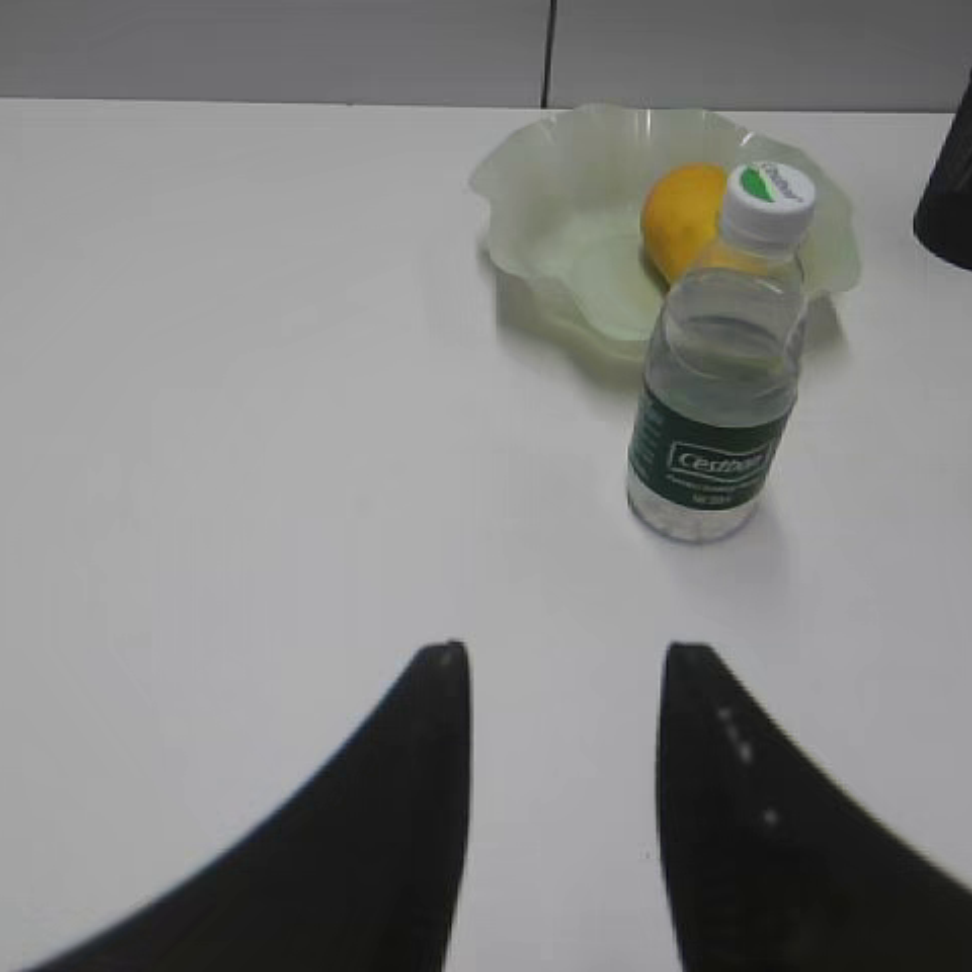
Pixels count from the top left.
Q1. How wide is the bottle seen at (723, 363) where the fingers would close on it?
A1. 0.057 m.

